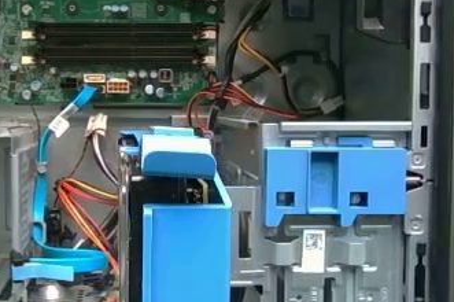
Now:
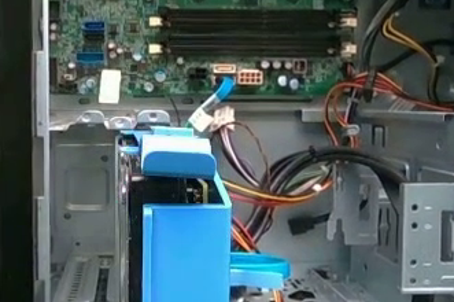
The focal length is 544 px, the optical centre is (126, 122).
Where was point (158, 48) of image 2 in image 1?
[30, 59]
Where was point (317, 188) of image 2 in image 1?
hidden
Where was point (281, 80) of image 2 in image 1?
[148, 88]
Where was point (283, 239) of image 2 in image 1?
hidden
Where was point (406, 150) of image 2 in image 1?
[240, 155]
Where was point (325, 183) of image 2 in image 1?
hidden
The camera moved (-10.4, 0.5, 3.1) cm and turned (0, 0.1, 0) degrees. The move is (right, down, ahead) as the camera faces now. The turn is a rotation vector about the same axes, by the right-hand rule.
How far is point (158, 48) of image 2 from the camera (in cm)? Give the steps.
Match in image 1: (30, 59)
Lens distortion: small
Without the rotation = (30, 59) rotated by (0, -0.1, 0) degrees = (29, 59)
Parallax in x = 29 - 158 = -129 px
Pixels from centre = 29 - 126 = -97 px
Depth = (focal length · move right - pixels from centre · move ahead) / parallax = (544 · (-10.4) - (-97) · 3.1) / (-129) = (-5657.6 - (-300.7)) / (-129) = -5356.9 / (-129) = 41.5 cm
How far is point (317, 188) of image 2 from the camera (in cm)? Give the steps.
Match in image 1: hidden, so can't triangulate
Estimated depth ≈ 39.1 cm
